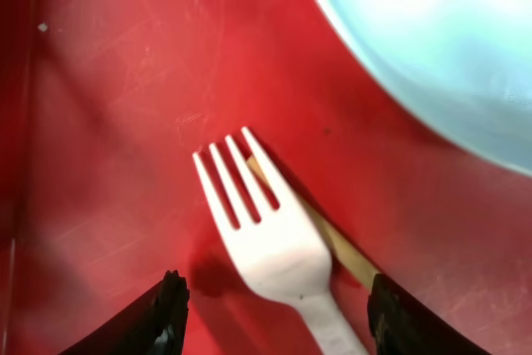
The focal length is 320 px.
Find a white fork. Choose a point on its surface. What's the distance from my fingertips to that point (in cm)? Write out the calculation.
Where the fingertips would meet: at (276, 292), depth ≈ 9.5 cm
White fork: at (277, 250), depth ≈ 9.4 cm
Forward = object depth - fingertip depth = 9.4 - 9.5 = -0.1 cm
Right of the fingertips ≈ 0.0 cm
Down from the fingertips ≈ -1.3 cm
Total distance = √(forward² + right² + down²) = √((-0.1)² + 0.0² + (-1.3)²) = 1.3 cm
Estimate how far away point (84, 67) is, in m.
0.085
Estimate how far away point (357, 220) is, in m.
0.100
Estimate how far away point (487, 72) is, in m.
0.088
